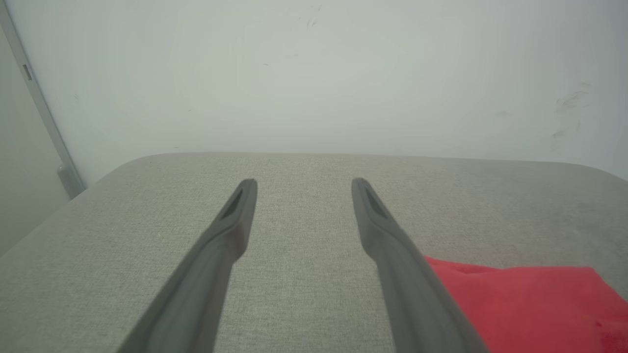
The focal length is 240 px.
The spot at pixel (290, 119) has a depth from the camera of 0.655 meters.
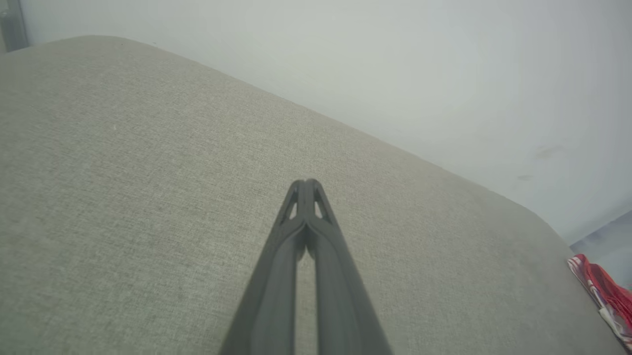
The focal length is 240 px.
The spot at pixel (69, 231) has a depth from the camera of 0.158 meters.
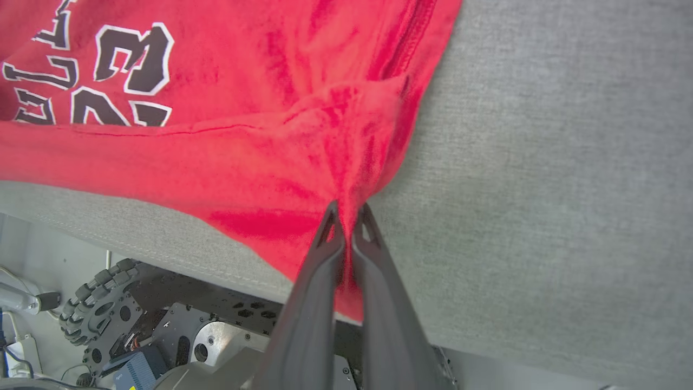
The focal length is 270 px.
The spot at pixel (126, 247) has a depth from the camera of 0.192 meters.
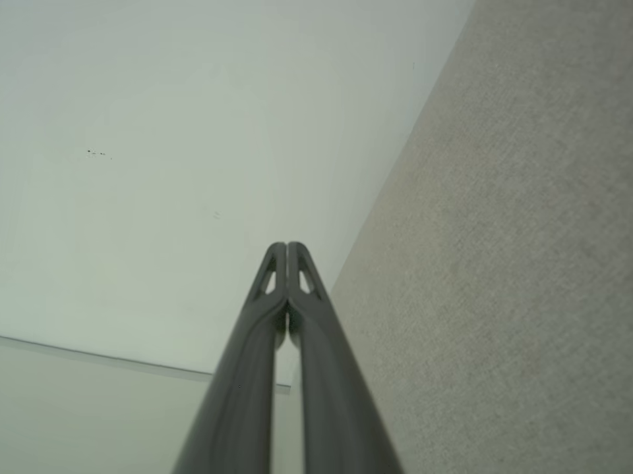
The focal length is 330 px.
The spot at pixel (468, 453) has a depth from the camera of 0.200 meters.
